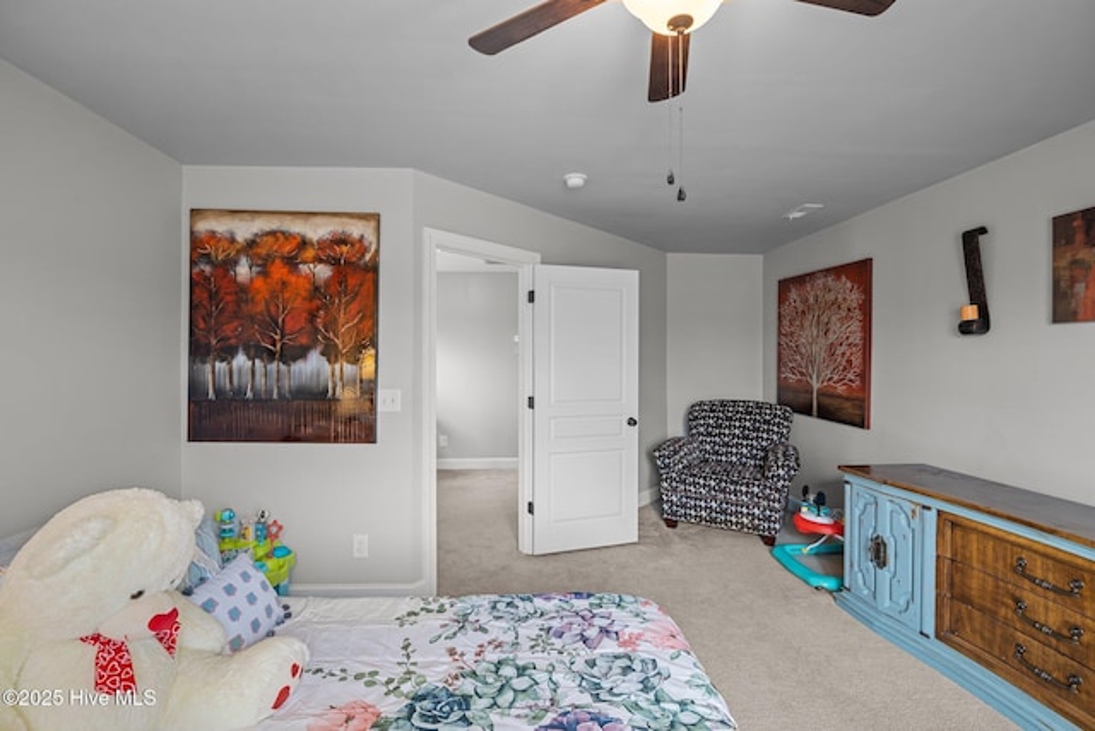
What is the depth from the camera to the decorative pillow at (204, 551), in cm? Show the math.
Edge pixels: (209, 516), (185, 594)
True span across the line of sight ≈ 25.8 cm
Span in pixels = √((209 − 185)² + (594 − 516)²) = 82 px
Focal length ≈ 510 px
Distance = focal length × true span ÷ span in pixels = 510 × 25.8 ÷ 82 = 160.5 cm
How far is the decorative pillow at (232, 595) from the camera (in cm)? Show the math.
Edge pixels: (217, 571), (267, 637)
True span across the line of sight ≈ 23.8 cm
Span in pixels = √((267 − 217)² + (637 − 571)²) = 83 px
Distance = focal length × true span ÷ span in pixels = 510 × 23.8 ÷ 83 = 146.2 cm
